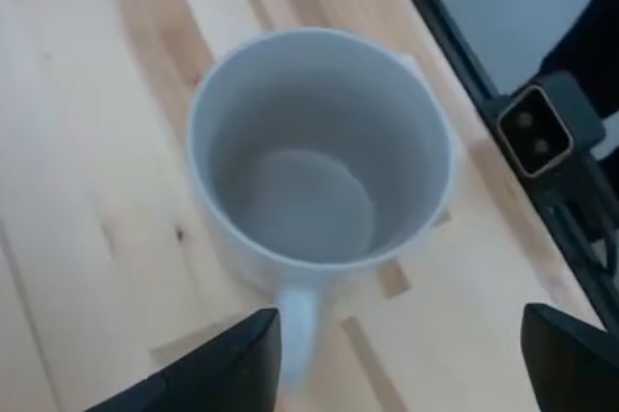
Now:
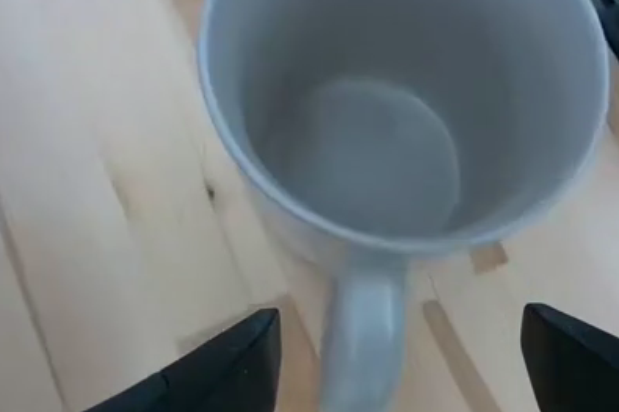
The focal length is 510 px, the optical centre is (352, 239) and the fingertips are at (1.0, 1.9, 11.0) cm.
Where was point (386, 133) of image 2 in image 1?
[314, 188]
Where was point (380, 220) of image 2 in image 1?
[312, 249]
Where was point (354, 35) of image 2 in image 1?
[293, 121]
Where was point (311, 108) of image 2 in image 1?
[261, 170]
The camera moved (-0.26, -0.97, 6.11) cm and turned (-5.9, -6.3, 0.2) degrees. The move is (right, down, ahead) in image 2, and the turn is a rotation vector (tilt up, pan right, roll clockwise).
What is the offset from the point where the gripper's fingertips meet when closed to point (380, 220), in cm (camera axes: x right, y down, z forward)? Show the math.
Same point in image 1: (312, 249)
Lens distortion: small, but there's too little parallax to triangulate reliably
Depth by eye ≈ 19.4 cm
Right of the camera = (x − centre x) × depth ÷ focal length = (380 − 352) × 19.4 ÷ 510 = 1.1 cm
Down from the camera = (y − centre y) × depth ÷ focal length = (220 − 239) × 19.4 ÷ 510 = -0.7 cm
From the fingertips = (right, down, depth) − fingertips = (1.1, -0.7, 19.4) − (1.0, 1.9, 11.0) = (0.1, -2.6, 8.4) cm
If I closed now, would that point be between the fingertips? no
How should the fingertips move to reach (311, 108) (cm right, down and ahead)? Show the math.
Same point in image 1: (261, 170)
Lens distortion: small, but there's too little parallax to triangulate reliably
Depth by eye ≈ 19.8 cm
Right of the camera = (x − centre x) × depth ÷ focal length = (311 − 352) × 19.8 ÷ 510 = -1.6 cm
Down from the camera = (y − centre y) × depth ÷ focal length = (108 − 239) × 19.8 ÷ 510 = -5.1 cm
From the fingertips = (right, down, depth) − fingertips = (-1.6, -5.1, 19.8) − (1.0, 1.9, 11.0) = (-2.6, -7.0, 8.8) cm
If I closed now, would that point be between the fingertips? no
